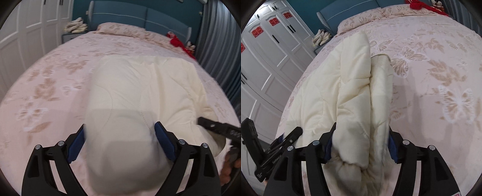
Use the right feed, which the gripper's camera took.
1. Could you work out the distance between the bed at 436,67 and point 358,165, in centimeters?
They're about 27.9 cm apart.
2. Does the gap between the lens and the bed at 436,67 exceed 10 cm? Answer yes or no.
Yes
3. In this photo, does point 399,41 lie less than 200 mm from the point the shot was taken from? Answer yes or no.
No
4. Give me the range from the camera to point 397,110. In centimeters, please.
Somewhere near 17.9 cm.
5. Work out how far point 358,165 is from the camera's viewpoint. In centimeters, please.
It's 7.5 cm away.
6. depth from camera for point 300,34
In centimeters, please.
Close to 111.2 cm.
